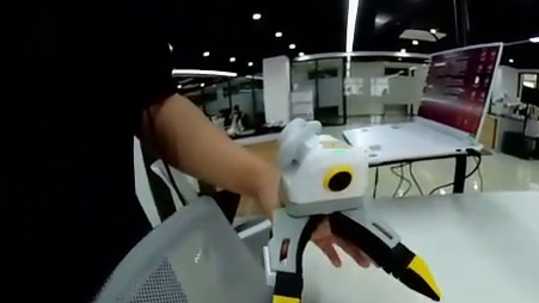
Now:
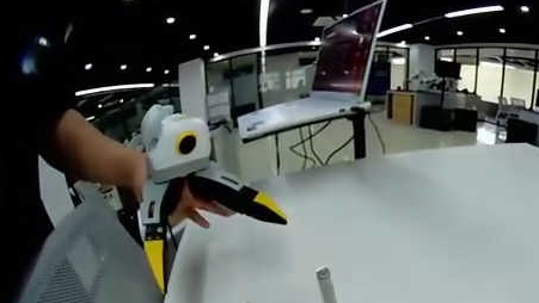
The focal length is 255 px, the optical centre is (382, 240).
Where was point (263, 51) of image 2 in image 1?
[349, 57]
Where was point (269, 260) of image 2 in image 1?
[388, 289]
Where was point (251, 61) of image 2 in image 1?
[337, 65]
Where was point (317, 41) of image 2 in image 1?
[403, 52]
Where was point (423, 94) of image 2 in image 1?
[507, 119]
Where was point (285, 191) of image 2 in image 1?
[393, 217]
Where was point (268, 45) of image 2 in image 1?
[354, 52]
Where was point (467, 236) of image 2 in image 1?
out of view
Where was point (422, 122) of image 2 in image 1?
[504, 148]
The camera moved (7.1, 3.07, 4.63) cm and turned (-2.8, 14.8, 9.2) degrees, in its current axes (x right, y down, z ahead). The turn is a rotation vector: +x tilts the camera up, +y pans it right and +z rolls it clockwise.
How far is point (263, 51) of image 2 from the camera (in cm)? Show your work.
Same point in image 1: (349, 57)
Lens distortion: too large to triangulate
Depth by eye: about 384.7 cm
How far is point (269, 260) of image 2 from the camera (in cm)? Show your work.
Same point in image 1: (388, 289)
Lens distortion: too large to triangulate
Depth by eye: about 30.3 cm
